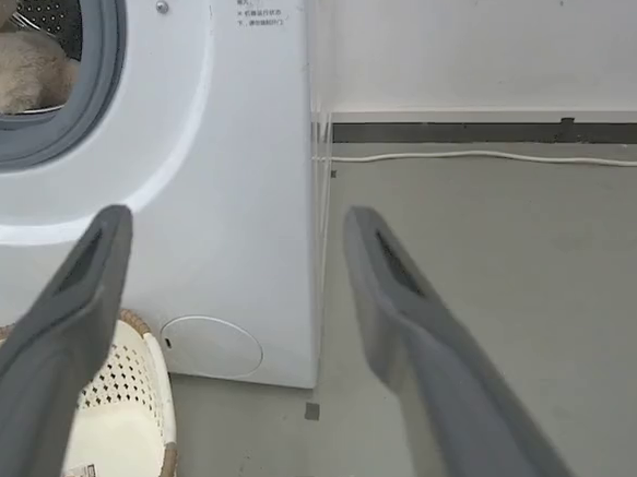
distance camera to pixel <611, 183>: 94 centimeters
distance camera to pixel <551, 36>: 89 centimeters
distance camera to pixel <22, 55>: 58 centimeters
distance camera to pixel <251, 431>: 65 centimeters
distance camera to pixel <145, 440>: 62 centimeters
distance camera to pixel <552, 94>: 95 centimeters
